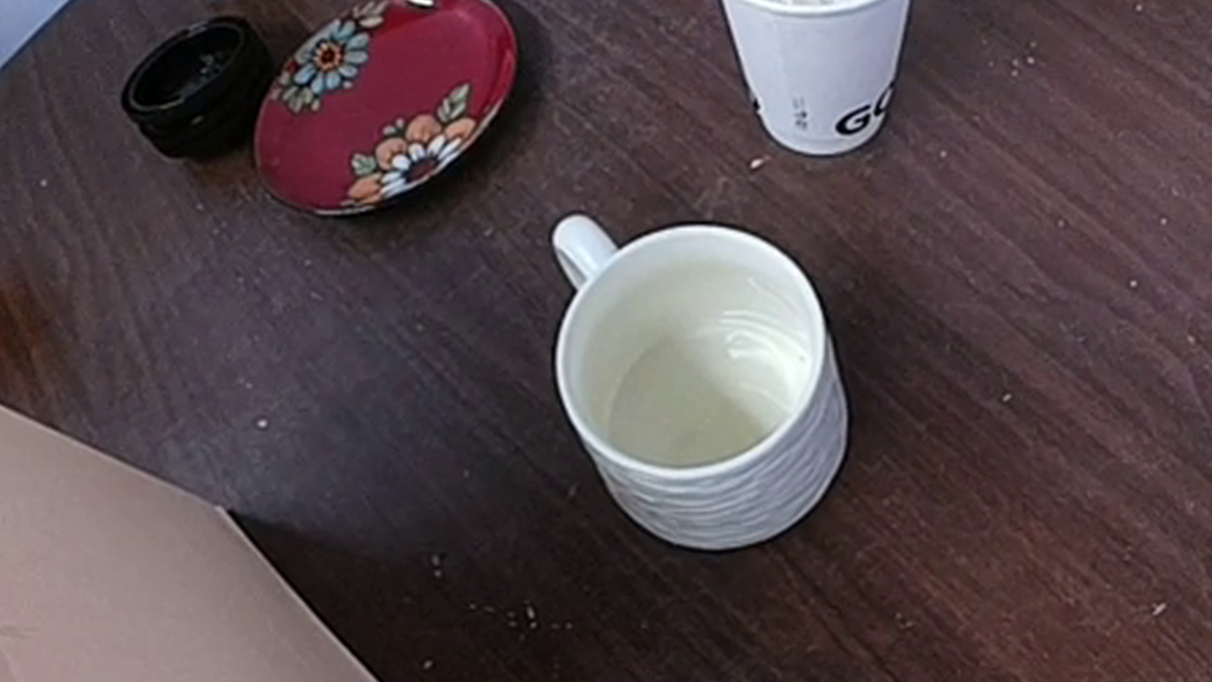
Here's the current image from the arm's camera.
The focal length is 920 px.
Query: I'm wondering whether the cup at pixel (699, 377) is less wide than 0.2 m.
Result: Yes.
Query: Distance of the cup at pixel (699, 377) from the lens, in m?
Result: 0.360 m.
Query: Please report the distance between the lens and the red flowered plate. Report lengths in m.
Result: 0.454 m.
